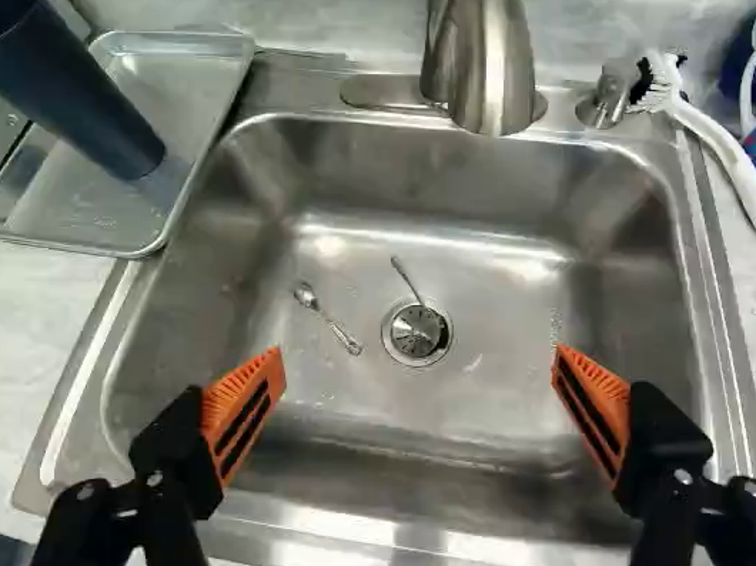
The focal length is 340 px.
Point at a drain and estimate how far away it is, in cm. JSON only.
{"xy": [417, 332], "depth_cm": 54.8}
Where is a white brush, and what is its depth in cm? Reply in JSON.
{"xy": [663, 97], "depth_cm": 39.3}
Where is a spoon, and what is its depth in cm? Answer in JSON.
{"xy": [305, 297], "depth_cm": 55.2}
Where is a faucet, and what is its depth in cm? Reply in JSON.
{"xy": [477, 66], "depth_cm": 18.7}
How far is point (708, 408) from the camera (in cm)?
29.6
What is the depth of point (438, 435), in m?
0.488
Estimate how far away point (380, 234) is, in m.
0.588
